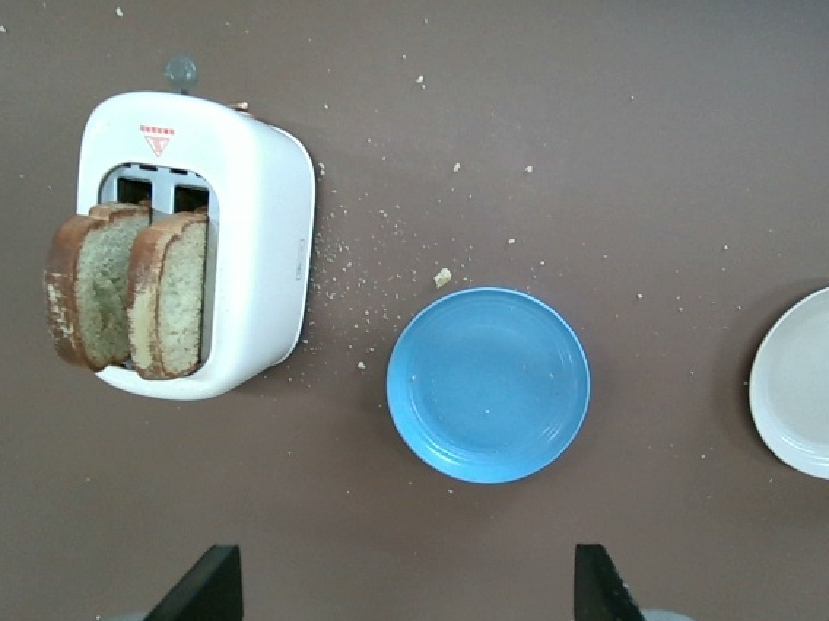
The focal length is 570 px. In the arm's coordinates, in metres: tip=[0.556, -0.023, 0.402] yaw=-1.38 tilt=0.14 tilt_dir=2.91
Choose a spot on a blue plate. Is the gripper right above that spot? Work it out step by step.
Blue plate: pixel (488, 387)
Going straight down, the gripper lands at: (459, 317)
Gap right in the picture ~ 0.028 m
Gap up in the picture ~ -0.073 m
Picture right, in the arm's axes = (cos(yaw), sin(yaw)) = (cos(-1.38), sin(-1.38)) = (0.190, -0.982)
Picture up, in the arm's axes = (-sin(yaw), cos(yaw)) = (0.982, 0.190)
Move = gap right * picture right + gap up * picture up = 0.028 * (0.190, -0.982) + (-0.073) * (0.982, 0.190) = (-0.066, -0.041) m
Goal = tip + move = (0.556, -0.023) + (-0.066, -0.041) = (0.490, -0.064) m
Length of the move = sqrt((-0.066)**2 + (-0.041)**2) = 0.078 m
Lined up (within 0.02 m)? 0.078 >= 0.02, so no
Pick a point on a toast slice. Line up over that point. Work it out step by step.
Toast slice: pixel (88, 255)
Going straight down, the gripper lands at: (459, 317)
Gap right in the picture ~ -0.219 m
Gap up in the picture ~ 0.079 m
Picture right, in the arm's axes = (cos(yaw), sin(yaw)) = (cos(-1.38), sin(-1.38)) = (0.190, -0.982)
Picture up, in the arm's axes = (-sin(yaw), cos(yaw)) = (0.982, 0.190)
Move = gap right * picture right + gap up * picture up = -0.219 * (0.190, -0.982) + 0.079 * (0.982, 0.190) = (0.036, 0.230) m
Goal = tip + move = (0.556, -0.023) + (0.036, 0.230) = (0.592, 0.207) m
Length of the move = sqrt(0.036**2 + 0.230**2) = 0.233 m
Lined up already (within 0.02 m)? 0.233 >= 0.02, so no
